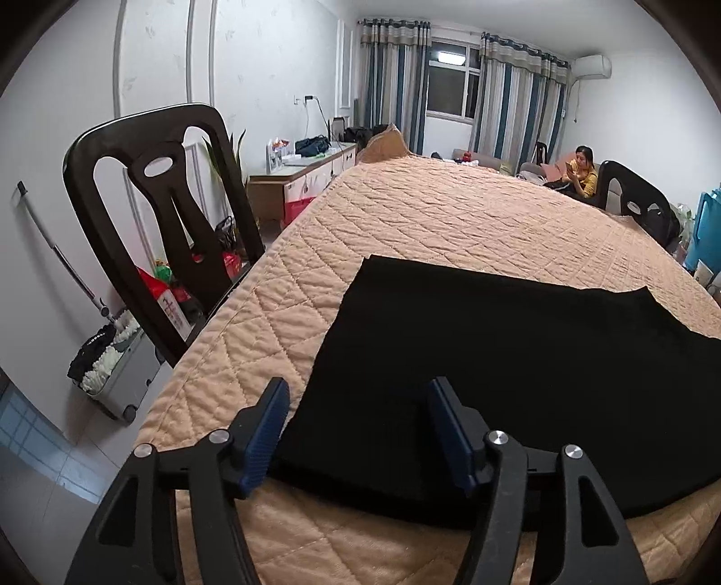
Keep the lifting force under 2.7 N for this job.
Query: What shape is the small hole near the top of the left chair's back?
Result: The small hole is oval.
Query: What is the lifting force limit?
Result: The lifting force must stay under 2.7 N.
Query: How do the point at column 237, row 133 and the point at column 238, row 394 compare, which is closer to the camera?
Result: the point at column 238, row 394
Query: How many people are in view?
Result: One person is in view.
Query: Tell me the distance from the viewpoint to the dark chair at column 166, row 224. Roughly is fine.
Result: about 36 centimetres
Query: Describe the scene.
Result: A black cloth item lies on a large surface with a peach quilted cover, with a two-fingered gripper in front of it. Dark chairs stand on either side, and a person in a yellow top sits in the background. Striped curtains hang by a window at the far end of the room.
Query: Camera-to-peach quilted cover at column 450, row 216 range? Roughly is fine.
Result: about 28 centimetres
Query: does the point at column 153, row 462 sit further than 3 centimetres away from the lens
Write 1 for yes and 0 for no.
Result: 1
